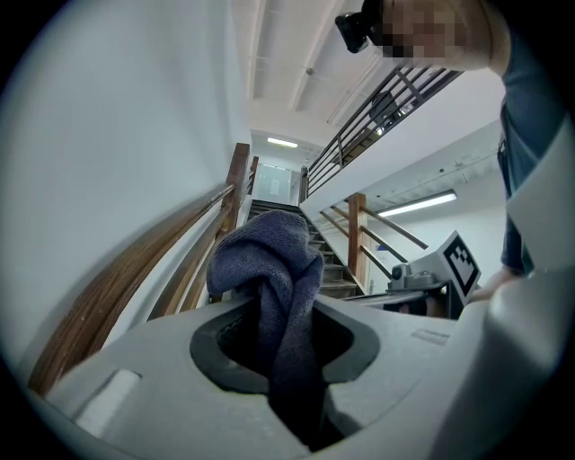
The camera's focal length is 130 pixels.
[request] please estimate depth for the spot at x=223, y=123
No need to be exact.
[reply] 69 centimeters
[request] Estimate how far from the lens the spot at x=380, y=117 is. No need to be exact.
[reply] 131 centimeters
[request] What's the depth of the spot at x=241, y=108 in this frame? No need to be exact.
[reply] 96 centimeters
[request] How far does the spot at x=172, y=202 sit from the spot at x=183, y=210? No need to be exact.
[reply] 6 centimeters
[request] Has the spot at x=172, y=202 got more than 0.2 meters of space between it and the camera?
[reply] yes
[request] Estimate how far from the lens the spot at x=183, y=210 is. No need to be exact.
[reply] 40 centimeters
